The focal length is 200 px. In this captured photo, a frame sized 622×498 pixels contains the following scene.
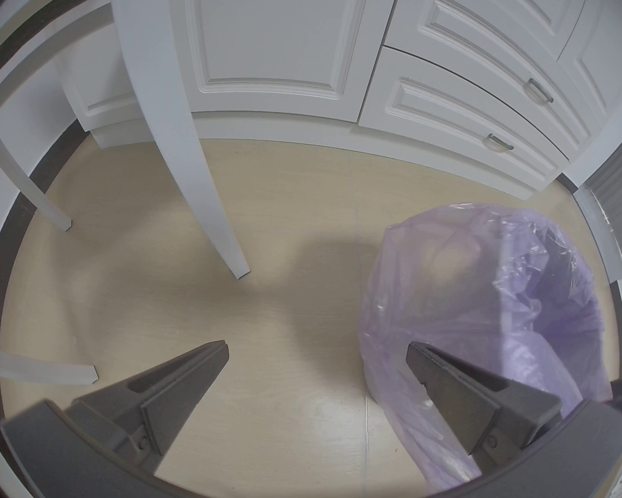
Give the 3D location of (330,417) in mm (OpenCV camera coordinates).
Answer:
(25, 235, 223)

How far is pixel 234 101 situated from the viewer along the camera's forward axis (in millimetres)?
355

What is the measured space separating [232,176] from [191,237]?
0.162 meters

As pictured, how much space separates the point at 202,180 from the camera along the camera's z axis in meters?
0.131

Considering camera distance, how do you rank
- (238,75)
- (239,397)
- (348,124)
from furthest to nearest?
(348,124), (238,75), (239,397)

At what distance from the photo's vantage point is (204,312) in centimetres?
26.8

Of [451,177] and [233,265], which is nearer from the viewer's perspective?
[233,265]

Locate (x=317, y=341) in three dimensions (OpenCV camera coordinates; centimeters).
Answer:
(0.9, 13.4, 27.1)

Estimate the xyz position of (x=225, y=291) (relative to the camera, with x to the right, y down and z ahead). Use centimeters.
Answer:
(-13.1, 6.5, 28.7)

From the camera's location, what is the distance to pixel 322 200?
0.392 m

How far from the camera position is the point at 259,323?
0.273 metres

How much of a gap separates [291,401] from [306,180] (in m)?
0.400

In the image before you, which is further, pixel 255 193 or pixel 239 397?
pixel 255 193

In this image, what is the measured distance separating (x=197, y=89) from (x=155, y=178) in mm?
220

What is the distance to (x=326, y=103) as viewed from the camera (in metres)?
0.362

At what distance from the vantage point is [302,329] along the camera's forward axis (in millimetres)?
277

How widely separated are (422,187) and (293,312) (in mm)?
439

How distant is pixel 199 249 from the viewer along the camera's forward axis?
31.1 centimetres

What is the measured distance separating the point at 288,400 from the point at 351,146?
547 millimetres

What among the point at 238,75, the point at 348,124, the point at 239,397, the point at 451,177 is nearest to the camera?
the point at 239,397

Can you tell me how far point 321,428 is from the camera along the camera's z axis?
8.45 inches

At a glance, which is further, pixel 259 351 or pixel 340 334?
pixel 340 334

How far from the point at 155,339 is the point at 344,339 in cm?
29.0
